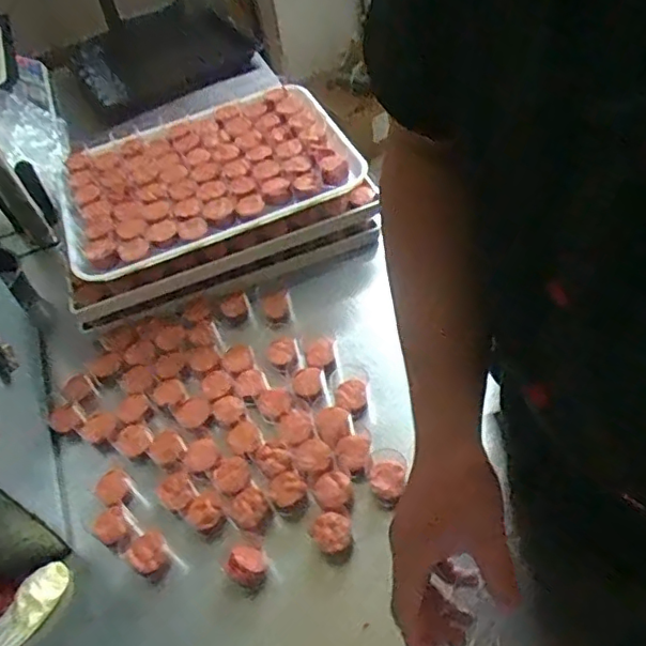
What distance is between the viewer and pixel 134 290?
0.815 m

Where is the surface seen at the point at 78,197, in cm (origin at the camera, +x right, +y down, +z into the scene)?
(-35.0, -18.0, 87.2)

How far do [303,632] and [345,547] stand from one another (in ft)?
0.295

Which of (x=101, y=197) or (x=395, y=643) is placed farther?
(x=101, y=197)

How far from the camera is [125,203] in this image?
849 millimetres

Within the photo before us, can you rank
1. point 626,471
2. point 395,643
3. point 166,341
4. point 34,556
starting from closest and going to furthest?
point 626,471 < point 395,643 < point 34,556 < point 166,341

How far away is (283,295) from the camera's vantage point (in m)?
0.853

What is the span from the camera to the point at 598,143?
42.4 centimetres

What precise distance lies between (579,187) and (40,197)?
2.966ft

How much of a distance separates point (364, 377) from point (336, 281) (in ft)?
0.598

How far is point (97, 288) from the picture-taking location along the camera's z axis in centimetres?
79.8

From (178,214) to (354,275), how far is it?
0.261 meters

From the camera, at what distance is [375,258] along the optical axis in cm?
89.7

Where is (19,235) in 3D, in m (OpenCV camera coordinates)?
(-0.510, -0.147, 1.024)

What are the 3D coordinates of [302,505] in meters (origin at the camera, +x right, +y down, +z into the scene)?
(-0.022, 0.196, 0.655)

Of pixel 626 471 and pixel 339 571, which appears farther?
pixel 339 571

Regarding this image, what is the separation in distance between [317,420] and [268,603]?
0.649 feet

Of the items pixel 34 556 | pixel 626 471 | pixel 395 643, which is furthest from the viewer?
pixel 34 556

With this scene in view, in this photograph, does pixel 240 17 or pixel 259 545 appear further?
pixel 240 17

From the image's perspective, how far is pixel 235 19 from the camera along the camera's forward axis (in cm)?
224.1

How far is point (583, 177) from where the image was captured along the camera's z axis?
0.434m

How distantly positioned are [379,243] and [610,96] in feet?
1.657

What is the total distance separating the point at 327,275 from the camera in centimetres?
87.2
